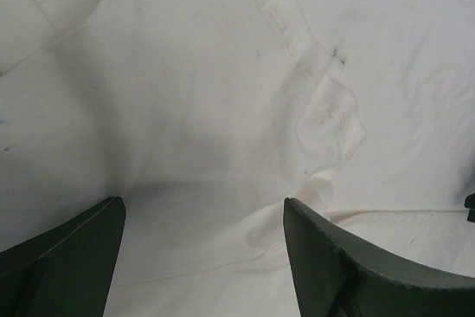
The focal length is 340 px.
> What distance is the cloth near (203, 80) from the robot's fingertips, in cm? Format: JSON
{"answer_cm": 5.7}
